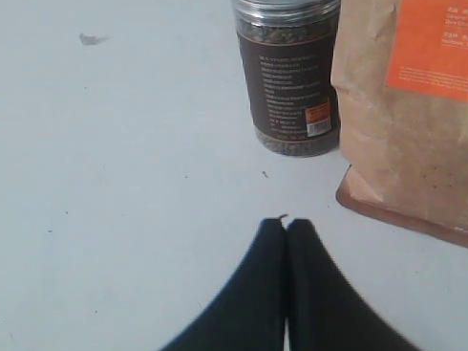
If you push the orange-labelled kraft pouch toward the centre of the photo, on which side of it are you, left or right?
right
Suppose someone pokes the orange-labelled kraft pouch so it slides right in the picture; does it go toward the centre or away from the centre of the frame?
away from the centre
